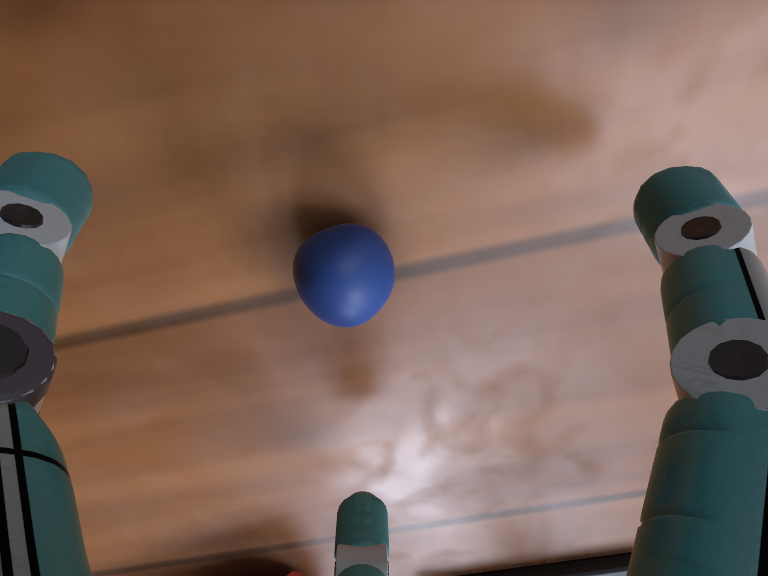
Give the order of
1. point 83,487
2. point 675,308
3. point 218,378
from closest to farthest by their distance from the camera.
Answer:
point 675,308, point 218,378, point 83,487

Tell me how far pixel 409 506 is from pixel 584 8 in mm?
174

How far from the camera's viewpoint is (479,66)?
4.32 inches

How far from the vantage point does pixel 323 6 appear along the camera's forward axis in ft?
0.34

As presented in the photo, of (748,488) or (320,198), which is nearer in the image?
(748,488)

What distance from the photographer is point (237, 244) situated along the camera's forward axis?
0.436ft

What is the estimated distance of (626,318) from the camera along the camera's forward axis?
0.15 metres

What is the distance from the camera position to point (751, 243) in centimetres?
7.7

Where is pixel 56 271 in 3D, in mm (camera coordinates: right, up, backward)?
(-50, 3, -76)

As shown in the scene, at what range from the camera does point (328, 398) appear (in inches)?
6.46

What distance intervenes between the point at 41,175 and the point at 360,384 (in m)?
0.10

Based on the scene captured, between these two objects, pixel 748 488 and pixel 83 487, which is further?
pixel 83 487

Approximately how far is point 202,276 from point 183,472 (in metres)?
0.09

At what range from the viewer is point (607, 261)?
0.451 feet

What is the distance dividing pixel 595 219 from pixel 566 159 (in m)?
0.02

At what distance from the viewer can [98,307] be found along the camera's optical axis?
0.470ft

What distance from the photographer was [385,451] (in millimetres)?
179

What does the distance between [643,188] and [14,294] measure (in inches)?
4.16

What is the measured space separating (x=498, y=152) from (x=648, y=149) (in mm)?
36

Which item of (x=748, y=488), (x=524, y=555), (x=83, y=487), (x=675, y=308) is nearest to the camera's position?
(x=748, y=488)

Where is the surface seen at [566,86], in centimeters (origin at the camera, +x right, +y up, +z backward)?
(4.1, 4.5, -11.2)

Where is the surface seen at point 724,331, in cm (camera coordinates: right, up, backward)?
(4.4, -0.6, -6.5)
